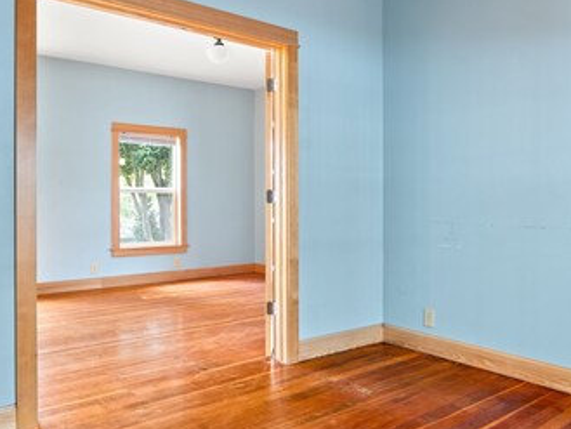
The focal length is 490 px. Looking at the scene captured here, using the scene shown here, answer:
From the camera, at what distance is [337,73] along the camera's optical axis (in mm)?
3644

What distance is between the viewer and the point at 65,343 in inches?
150

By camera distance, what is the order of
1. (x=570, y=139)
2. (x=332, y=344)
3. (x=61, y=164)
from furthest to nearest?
(x=61, y=164) > (x=332, y=344) > (x=570, y=139)

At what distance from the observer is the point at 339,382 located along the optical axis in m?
3.06

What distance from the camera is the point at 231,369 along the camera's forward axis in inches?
128

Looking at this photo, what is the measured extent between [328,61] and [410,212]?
1.30 meters

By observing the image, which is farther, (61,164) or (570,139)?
(61,164)

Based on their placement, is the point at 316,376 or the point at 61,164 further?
the point at 61,164

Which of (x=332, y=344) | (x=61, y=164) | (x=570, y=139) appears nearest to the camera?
(x=570, y=139)

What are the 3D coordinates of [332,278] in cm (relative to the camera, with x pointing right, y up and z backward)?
(33, -47, -364)

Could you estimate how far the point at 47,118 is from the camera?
592 centimetres

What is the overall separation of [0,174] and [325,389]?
2124 mm

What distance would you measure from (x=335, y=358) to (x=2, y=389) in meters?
2.13

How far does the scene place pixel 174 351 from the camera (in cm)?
361

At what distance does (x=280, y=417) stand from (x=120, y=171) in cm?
494

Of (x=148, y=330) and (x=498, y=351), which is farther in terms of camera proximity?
(x=148, y=330)

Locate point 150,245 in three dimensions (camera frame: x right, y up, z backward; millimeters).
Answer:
(-1957, -442, -6882)

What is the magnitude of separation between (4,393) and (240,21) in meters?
2.46

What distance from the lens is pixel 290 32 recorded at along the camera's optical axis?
10.9ft

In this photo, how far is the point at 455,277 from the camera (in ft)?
11.6

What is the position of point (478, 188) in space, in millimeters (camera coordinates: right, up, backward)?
(1305, 183, -3409)

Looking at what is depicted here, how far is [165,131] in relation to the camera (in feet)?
22.9

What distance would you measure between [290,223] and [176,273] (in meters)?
4.16
